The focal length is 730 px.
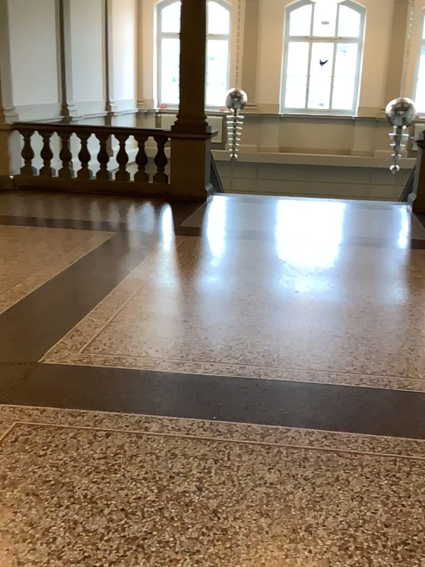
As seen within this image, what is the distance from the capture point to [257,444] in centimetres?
318

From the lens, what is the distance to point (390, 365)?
4.10m

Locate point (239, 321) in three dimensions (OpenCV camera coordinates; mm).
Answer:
(179, 249, 4792)

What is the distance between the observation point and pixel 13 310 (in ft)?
16.0

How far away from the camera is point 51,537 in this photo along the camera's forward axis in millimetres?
2473

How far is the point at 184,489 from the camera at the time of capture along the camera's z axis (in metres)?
2.80

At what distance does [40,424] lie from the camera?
3309 mm

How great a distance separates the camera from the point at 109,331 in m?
4.55

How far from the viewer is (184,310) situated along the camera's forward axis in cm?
498

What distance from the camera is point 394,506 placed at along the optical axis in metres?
2.72

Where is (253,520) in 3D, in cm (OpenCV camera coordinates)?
(15, 86, 261)

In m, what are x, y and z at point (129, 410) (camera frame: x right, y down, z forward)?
(-0.40, 0.62, 3.52)
